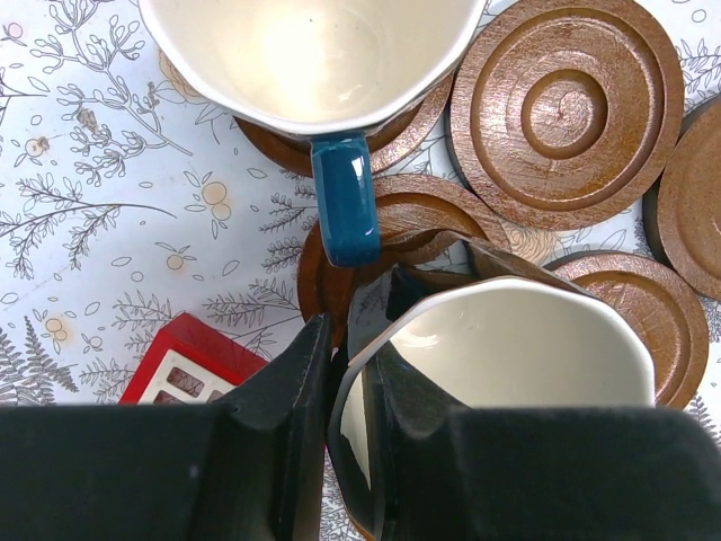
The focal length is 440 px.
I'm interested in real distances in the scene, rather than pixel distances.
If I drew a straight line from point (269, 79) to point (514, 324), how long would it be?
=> 147 millimeters
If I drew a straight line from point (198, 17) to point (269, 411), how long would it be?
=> 101 millimeters
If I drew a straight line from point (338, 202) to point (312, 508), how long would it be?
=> 71 millimeters
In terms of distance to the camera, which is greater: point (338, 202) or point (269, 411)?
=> point (338, 202)
